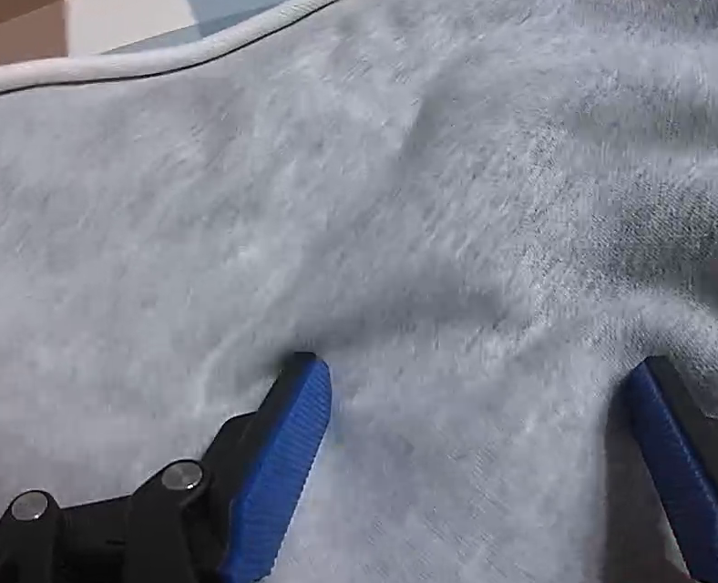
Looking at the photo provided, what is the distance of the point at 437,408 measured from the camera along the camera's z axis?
0.412ft

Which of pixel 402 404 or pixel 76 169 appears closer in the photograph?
pixel 402 404

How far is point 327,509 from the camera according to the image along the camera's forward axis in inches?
4.82

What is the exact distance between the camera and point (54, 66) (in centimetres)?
17.7

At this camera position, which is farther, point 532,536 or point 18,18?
point 18,18

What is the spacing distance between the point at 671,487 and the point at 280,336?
9.9 centimetres

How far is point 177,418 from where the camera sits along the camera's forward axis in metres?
0.137

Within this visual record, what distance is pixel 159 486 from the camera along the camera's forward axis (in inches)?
3.53

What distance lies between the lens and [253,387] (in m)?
0.141

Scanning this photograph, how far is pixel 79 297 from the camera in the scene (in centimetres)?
15.0

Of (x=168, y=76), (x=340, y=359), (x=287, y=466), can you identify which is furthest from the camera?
(x=168, y=76)

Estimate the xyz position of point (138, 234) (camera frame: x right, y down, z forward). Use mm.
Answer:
(-67, -15, 159)

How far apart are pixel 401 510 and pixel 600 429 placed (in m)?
0.049

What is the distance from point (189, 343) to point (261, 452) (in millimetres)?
57

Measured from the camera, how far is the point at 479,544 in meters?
0.113

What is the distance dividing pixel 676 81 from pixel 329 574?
15.3 centimetres

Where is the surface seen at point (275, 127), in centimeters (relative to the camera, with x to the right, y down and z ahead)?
(-2.7, -5.0, 16.8)

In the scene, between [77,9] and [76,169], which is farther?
[77,9]

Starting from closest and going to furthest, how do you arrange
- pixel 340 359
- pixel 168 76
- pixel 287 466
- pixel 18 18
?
1. pixel 287 466
2. pixel 340 359
3. pixel 168 76
4. pixel 18 18

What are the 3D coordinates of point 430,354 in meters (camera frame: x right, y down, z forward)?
(0.016, 0.015, 0.131)

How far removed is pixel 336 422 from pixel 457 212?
0.059m

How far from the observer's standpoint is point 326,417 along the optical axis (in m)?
0.129
